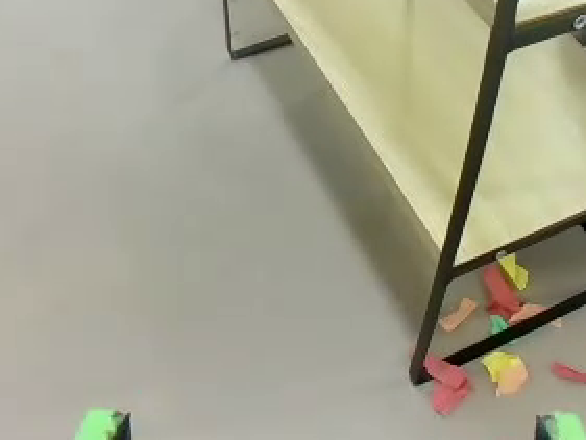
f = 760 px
pixel (405, 286)/pixel (3, 128) closer to camera - pixel (405, 286)
distance pixel (405, 286) to the scraps at (497, 361) - 99mm
estimated depth of the scraps at (497, 361) - 569mm
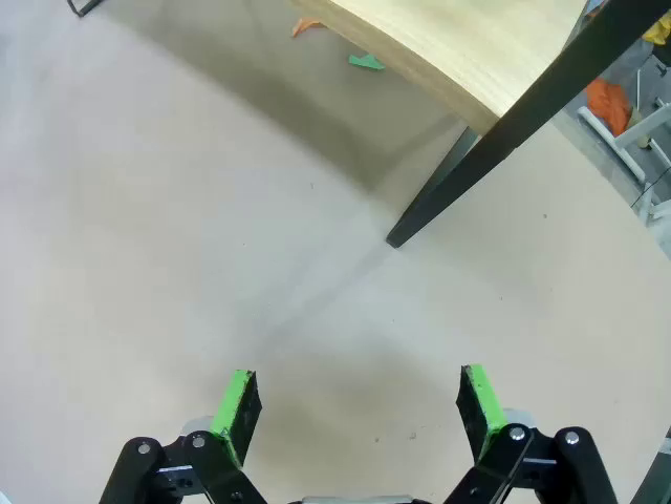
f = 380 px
pixel (425, 75)/pixel (104, 239) closer to camera - pixel (425, 75)
distance pixel (425, 75) to pixel (141, 336) - 241mm
estimated depth of pixel (153, 419) - 232mm
